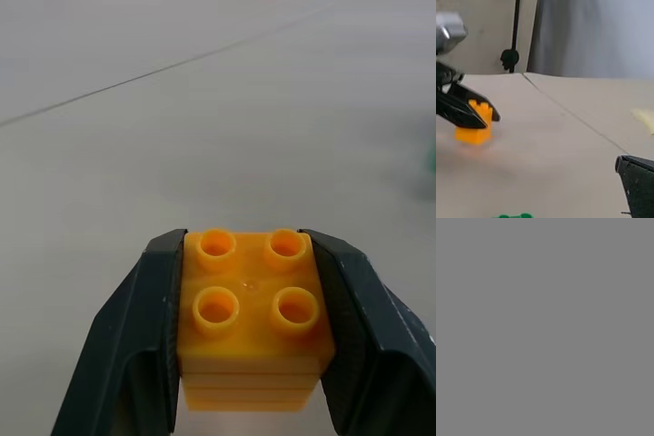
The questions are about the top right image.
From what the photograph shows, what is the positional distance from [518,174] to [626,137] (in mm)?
222

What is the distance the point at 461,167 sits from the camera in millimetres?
361

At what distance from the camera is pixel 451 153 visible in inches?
15.18

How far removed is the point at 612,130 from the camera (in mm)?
555

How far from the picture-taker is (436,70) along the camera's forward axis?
15.12 inches

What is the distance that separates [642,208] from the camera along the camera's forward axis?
3.67 inches

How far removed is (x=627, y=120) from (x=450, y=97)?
1.106ft

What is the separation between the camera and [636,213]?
3.78 inches

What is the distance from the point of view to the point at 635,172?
98mm

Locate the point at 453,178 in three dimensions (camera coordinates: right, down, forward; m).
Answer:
(-0.092, 0.070, 0.337)

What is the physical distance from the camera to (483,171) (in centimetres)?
36.1

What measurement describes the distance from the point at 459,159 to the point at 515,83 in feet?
1.239

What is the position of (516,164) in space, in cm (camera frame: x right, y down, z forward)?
(-3.2, 6.2, 39.0)

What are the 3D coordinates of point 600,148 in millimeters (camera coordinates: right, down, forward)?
(73, 53, 478)

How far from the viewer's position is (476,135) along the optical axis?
0.406 metres
